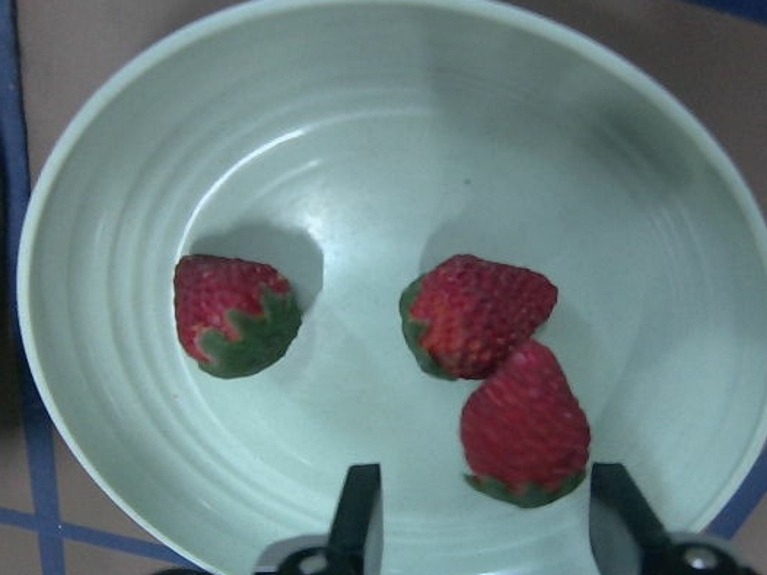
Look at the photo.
the red strawberry at (238, 314) camera range - 16.6 cm.
the red strawberry at (238, 314) width - 3.1 cm.
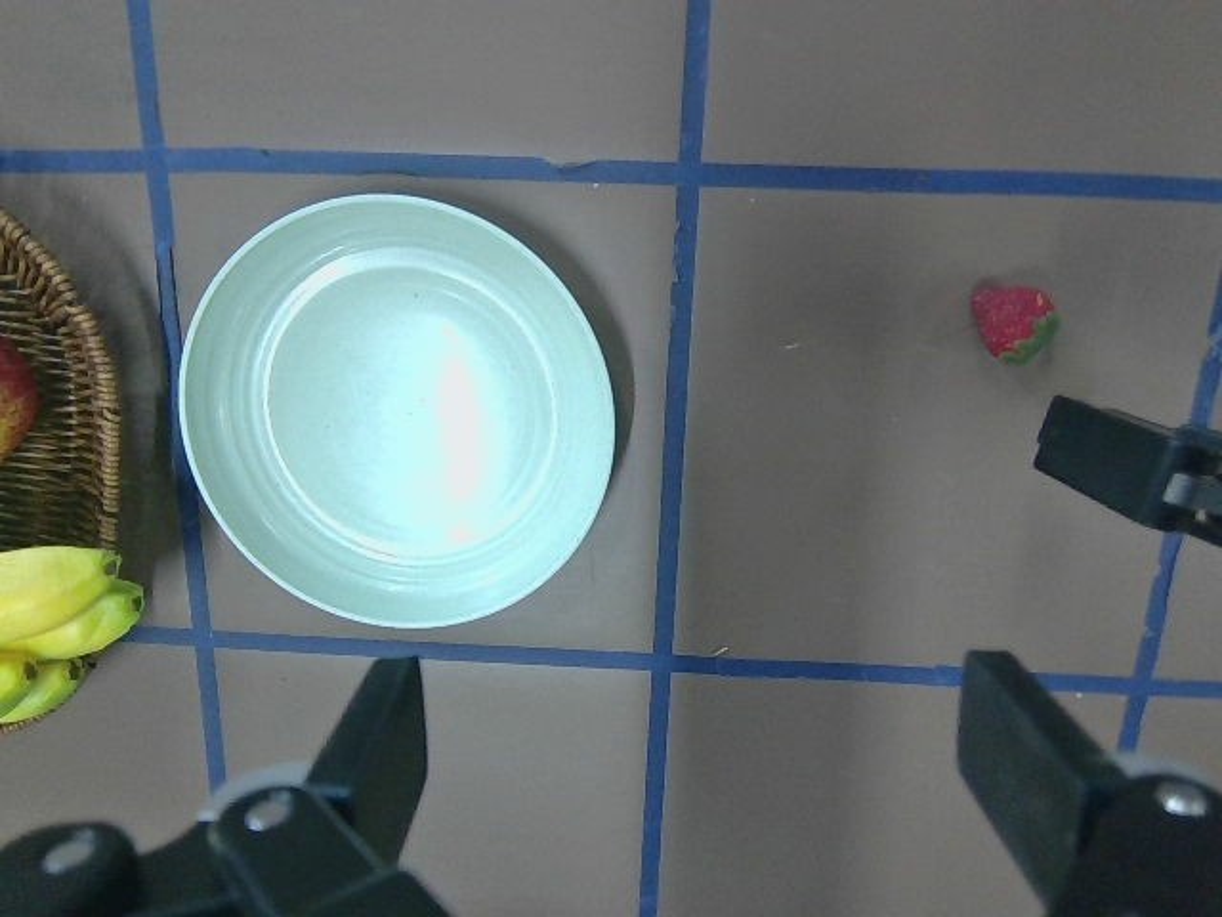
the pale mint plate camera range - 41.5 cm.
the pale mint plate width - 19.3 cm.
